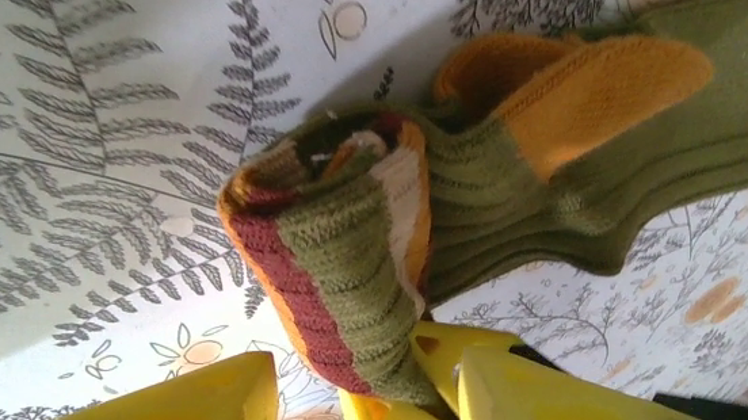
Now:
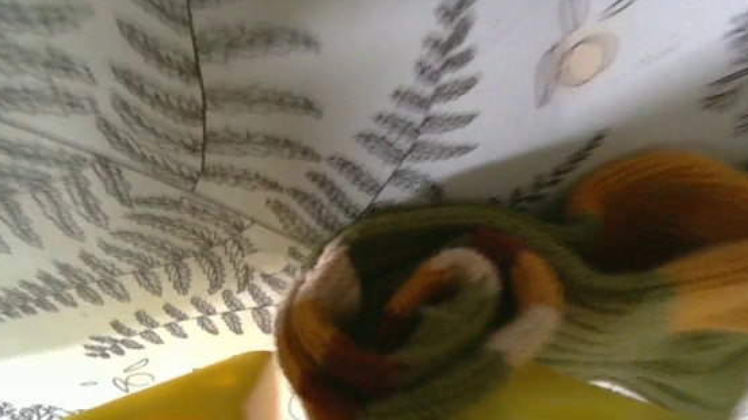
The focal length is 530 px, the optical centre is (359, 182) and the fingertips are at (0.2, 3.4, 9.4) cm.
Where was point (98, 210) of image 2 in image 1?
[35, 205]
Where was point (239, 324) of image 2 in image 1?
[175, 289]
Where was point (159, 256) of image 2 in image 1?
[92, 237]
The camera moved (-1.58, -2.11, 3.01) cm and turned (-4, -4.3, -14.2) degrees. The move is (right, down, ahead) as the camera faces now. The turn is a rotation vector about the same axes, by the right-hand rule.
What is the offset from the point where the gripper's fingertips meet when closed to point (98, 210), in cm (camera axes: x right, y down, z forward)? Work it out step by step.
In image 1: (35, 205)
Lens distortion: small
With the camera's turn undone = (35, 205) rotated by (4, 4.3, 14.2) degrees = (94, 96)
Parallax in y = 96 - 210 = -114 px
Pixels from centre = 96 - 182 = -86 px
Depth = (focal length * move down - pixels from centre * move ahead) / parallax = (530 * (-2.11) - (-86) * 3.01) / (-114) = (-1118.3 - (-258.86)) / (-114) = -859.44 / (-114) = 7.5 cm
Right of the camera = (x - centre x) * depth / focal length = (98 - 359) * 7.5 / 530 = -3.7 cm
Down from the camera = (y - centre y) * depth / focal length = (210 - 182) * 7.5 / 530 = 0.4 cm
From the fingertips = (right, down, depth) - fingertips = (-3.7, 0.4, 7.5) - (0.2, 3.4, 9.4) = (-3.9, -3.0, -1.9) cm
If I closed now, would that point be between the fingertips? no
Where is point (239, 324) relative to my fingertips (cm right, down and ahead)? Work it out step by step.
In image 1: (175, 289)
Lens distortion: small
With the camera's turn undone = (175, 289) rotated by (4, 4.3, 14.2) degrees = (204, 207)
Parallax in y = 207 - 324 = -117 px
Pixels from centre = 207 - 182 = 25 px
Depth = (focal length * move down - pixels from centre * move ahead) / parallax = (530 * (-2.11) - 25 * 3.01) / (-117) = (-1118.3 - 75.25) / (-117) = -1193.55 / (-117) = 10.2 cm
Right of the camera = (x - centre x) * depth / focal length = (239 - 359) * 10.2 / 530 = -2.3 cm
Down from the camera = (y - centre y) * depth / focal length = (324 - 182) * 10.2 / 530 = 2.7 cm
From the fingertips = (right, down, depth) - fingertips = (-2.3, 2.7, 10.2) - (0.2, 3.4, 9.4) = (-2.5, -0.7, 0.8) cm
If I closed now, would that point be between the fingertips? maybe
